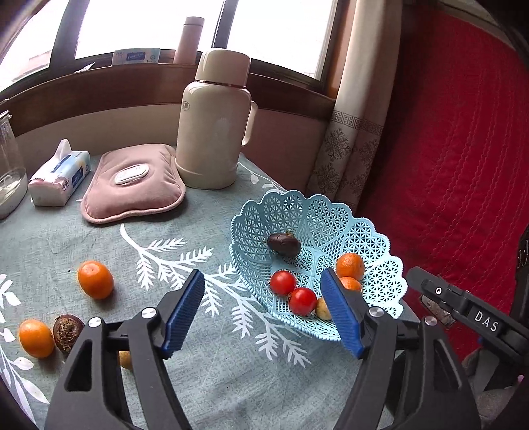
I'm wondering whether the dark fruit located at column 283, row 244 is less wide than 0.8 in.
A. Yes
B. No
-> B
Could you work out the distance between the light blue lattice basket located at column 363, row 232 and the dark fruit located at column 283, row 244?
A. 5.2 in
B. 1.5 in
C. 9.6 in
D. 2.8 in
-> A
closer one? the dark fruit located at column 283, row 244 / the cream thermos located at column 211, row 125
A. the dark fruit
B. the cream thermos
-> A
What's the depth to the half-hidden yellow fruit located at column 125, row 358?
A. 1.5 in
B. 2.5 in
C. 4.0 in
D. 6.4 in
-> C
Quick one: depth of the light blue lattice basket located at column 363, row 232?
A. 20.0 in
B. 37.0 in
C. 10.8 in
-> C
